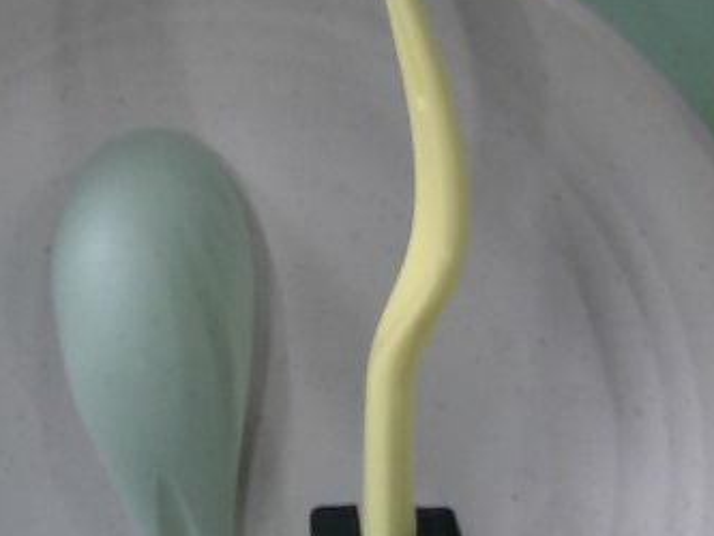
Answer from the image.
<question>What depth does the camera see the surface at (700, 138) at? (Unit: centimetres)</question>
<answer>15.7</answer>
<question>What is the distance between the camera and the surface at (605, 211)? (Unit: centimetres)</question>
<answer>17.5</answer>
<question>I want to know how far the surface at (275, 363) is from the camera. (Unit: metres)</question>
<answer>0.184</answer>
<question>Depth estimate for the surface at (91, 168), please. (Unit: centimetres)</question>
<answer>17.8</answer>
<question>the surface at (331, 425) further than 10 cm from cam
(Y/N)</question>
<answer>Y.</answer>
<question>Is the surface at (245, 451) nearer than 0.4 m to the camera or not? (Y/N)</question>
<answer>Y.</answer>
